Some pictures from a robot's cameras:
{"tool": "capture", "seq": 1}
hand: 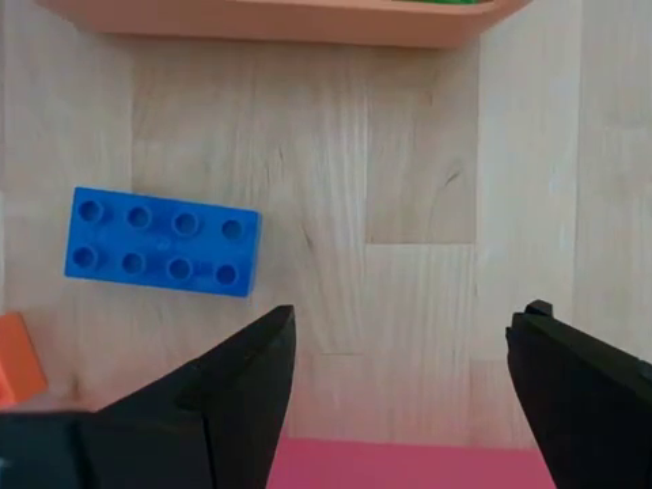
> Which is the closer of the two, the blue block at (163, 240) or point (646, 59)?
The blue block at (163, 240)
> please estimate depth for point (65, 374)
Approximately 0.176 meters
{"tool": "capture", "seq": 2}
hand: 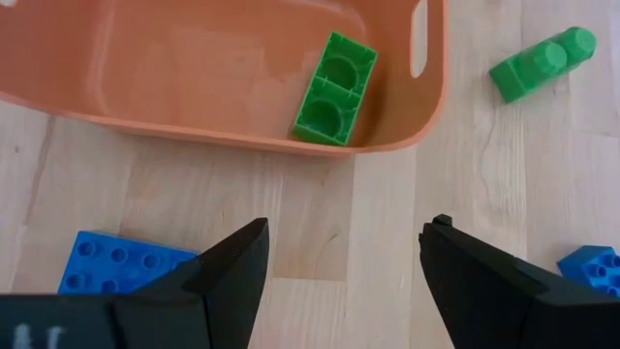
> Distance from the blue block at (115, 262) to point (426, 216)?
Approximately 0.192 meters
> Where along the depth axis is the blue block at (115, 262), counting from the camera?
Approximately 0.158 meters
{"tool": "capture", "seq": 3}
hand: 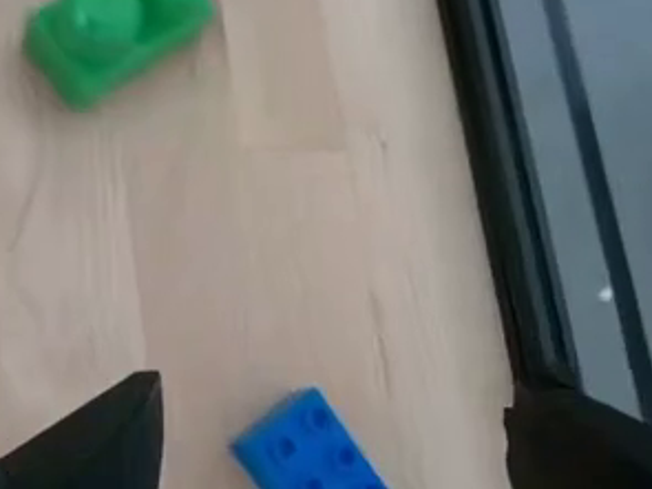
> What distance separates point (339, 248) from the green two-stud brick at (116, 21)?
Approximately 0.118 meters
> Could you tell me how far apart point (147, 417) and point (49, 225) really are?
Approximately 0.159 meters
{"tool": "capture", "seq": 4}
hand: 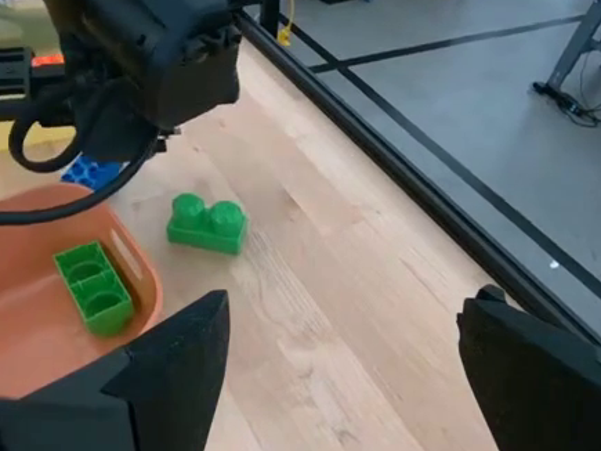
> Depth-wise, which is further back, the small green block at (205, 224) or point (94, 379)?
The small green block at (205, 224)
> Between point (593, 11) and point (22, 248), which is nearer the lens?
Point (22, 248)
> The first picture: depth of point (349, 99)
Approximately 0.179 meters
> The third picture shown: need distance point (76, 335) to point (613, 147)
Approximately 1.723 meters
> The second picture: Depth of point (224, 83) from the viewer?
Approximately 0.205 meters
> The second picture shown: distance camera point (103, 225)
Approximately 0.180 meters
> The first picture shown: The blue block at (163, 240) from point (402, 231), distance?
Approximately 0.092 meters
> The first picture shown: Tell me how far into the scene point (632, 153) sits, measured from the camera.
Approximately 0.187 meters
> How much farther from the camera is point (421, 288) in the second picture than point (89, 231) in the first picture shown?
0.057 meters
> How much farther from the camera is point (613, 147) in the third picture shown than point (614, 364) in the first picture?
1.687 meters
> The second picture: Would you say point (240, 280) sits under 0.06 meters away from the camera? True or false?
False
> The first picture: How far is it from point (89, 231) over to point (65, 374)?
Approximately 0.062 meters
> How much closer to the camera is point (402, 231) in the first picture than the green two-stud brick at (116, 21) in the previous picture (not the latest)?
0.039 meters
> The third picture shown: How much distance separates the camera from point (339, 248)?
Approximately 0.283 meters
